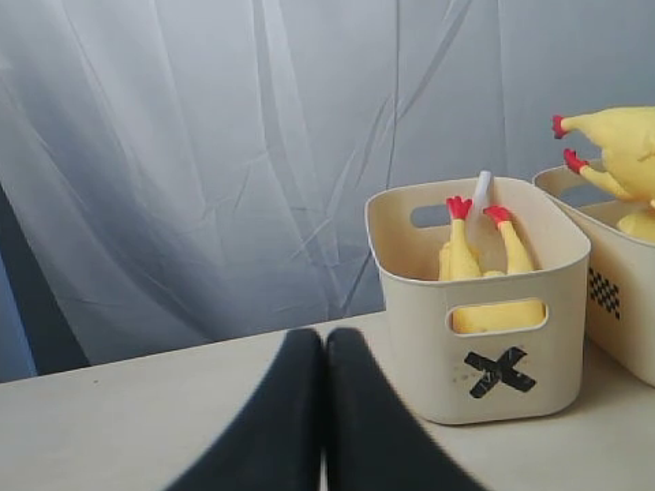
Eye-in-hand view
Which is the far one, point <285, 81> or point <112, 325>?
Point <112, 325>
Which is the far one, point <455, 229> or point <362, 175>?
Point <362, 175>
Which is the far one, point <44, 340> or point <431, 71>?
Point <44, 340>
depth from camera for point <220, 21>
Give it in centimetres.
Roughly 78.7 cm
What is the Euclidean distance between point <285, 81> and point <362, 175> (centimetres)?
Roughly 16.0 cm
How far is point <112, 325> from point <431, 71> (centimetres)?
Roughly 59.5 cm
